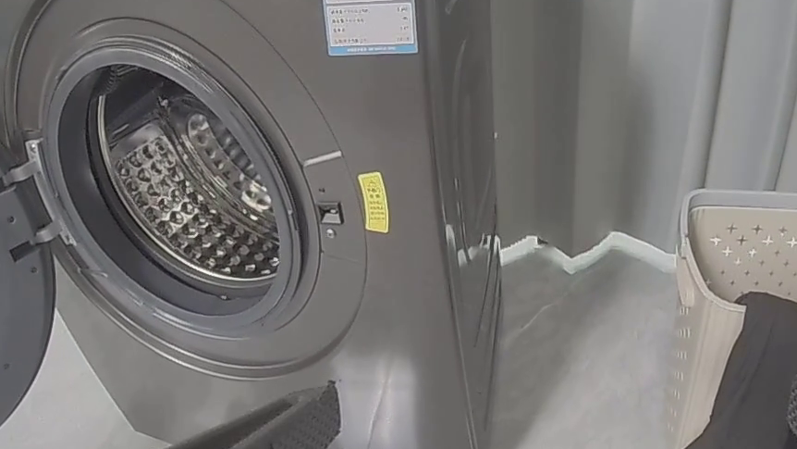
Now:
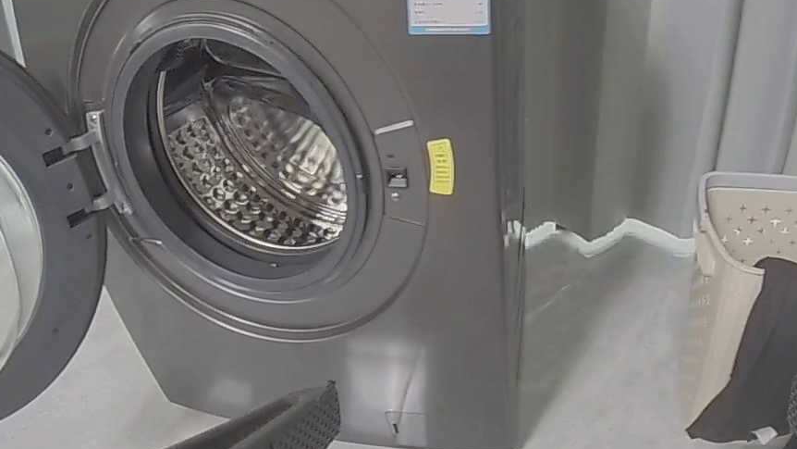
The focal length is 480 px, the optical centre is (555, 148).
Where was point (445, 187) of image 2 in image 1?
[380, 224]
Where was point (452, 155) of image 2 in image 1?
[385, 190]
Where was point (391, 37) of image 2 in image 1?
[310, 59]
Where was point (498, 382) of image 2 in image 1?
[459, 424]
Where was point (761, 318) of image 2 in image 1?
[743, 357]
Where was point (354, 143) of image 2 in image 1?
[282, 175]
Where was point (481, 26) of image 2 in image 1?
[407, 43]
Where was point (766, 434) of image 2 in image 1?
out of view
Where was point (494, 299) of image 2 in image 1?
[446, 341]
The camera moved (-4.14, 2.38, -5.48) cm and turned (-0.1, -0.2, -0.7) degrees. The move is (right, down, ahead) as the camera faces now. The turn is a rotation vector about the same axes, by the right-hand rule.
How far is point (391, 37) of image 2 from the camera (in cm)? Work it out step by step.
Same point in image 1: (310, 59)
Lens distortion: too large to triangulate
Depth by eye ≈ 38.5 cm
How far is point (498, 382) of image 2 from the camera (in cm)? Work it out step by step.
Same point in image 1: (459, 424)
Lens distortion: too large to triangulate
Depth by eye ≈ 55.0 cm
